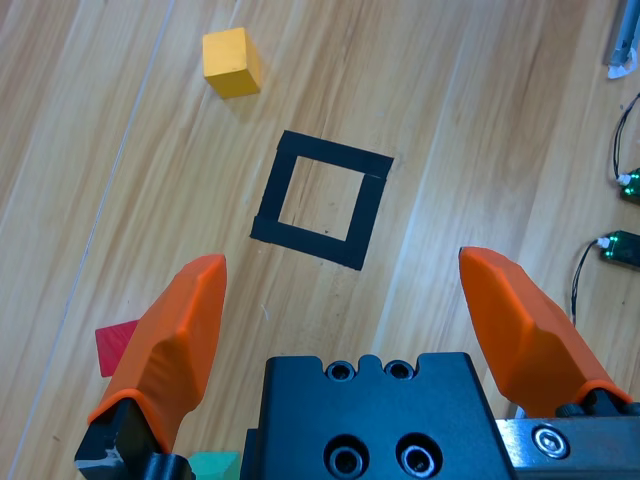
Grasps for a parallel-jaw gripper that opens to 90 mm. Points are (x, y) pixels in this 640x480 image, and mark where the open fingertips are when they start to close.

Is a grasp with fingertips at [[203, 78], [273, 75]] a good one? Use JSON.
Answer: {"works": true}

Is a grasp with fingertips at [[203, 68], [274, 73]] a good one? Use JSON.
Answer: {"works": true}

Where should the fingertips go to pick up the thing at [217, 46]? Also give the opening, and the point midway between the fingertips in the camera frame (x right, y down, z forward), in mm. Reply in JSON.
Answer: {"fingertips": [[195, 85], [280, 53]], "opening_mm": 85, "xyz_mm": [-76, -161, 363]}

